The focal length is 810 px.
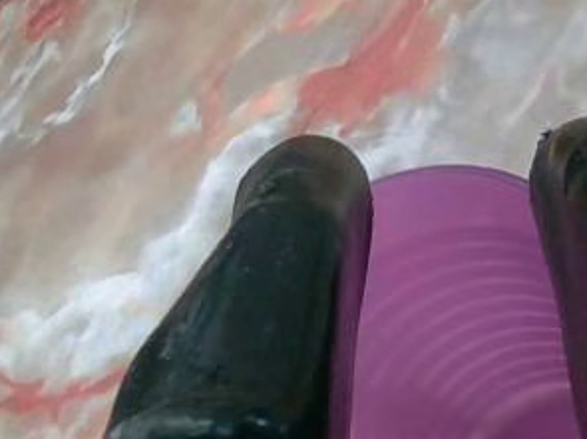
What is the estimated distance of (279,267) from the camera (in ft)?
0.231

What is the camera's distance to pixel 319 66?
31.6 centimetres

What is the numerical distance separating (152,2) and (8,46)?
0.426 ft

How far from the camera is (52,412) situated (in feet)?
0.978

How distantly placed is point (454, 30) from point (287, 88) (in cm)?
7.4

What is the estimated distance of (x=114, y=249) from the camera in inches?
13.06

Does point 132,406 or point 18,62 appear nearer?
point 132,406

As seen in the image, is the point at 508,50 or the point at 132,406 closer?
the point at 132,406

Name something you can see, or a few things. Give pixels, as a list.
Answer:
- ribbed cup [454, 412]

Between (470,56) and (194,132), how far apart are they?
5.05 inches

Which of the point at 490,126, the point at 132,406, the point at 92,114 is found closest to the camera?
the point at 132,406

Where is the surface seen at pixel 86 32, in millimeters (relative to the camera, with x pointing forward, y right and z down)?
(462, -111, -102)

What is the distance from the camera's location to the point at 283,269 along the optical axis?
70 millimetres

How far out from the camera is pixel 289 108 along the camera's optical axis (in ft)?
1.026

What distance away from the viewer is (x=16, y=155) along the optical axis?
43.4 centimetres

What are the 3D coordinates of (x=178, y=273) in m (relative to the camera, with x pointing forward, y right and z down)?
(0.298, -0.040, 0.019)

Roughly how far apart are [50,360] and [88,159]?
10.5 cm

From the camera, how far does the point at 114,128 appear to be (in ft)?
1.271
